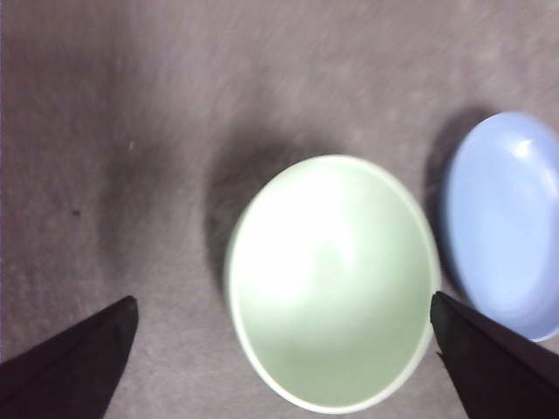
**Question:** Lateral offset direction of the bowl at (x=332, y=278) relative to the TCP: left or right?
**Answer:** Relative to the gripper, the bowl at (x=332, y=278) is on the right.

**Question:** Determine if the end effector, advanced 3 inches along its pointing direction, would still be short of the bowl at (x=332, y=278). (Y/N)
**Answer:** Y

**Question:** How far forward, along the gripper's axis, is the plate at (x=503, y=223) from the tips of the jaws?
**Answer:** The approach-axis offset between the TCP and the plate at (x=503, y=223) is 8.9 inches.

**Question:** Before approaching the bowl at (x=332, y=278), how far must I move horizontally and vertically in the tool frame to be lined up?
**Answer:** The alignment correction needed for the bowl at (x=332, y=278) in the gripper's own frame is 1.2 inches right and 2.7 inches down.

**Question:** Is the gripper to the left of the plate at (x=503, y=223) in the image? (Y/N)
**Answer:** Y

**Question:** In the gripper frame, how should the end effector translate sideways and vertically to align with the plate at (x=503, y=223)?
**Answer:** The alignment correction needed for the plate at (x=503, y=223) in the gripper's frame is 7.7 inches right and 2.6 inches down.

